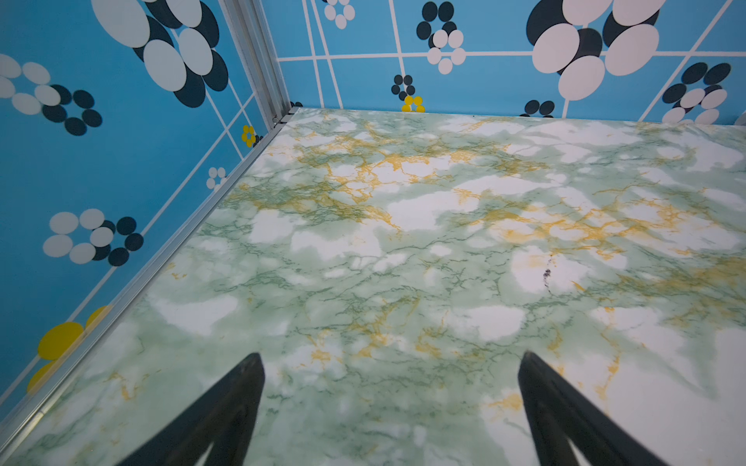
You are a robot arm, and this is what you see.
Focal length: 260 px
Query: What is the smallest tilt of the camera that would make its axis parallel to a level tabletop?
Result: approximately 49 deg
